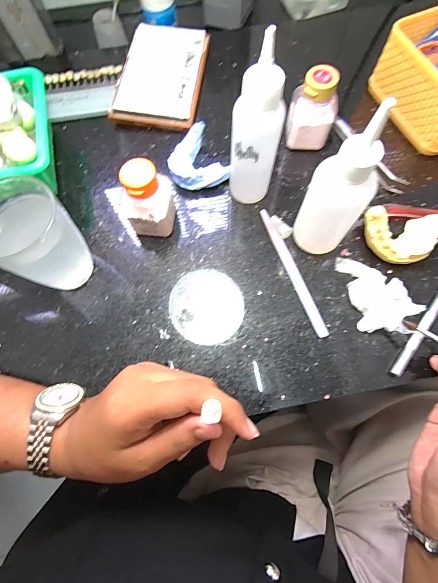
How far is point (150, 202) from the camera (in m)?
0.261
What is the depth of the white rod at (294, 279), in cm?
29.2
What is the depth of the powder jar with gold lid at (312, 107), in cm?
30.4
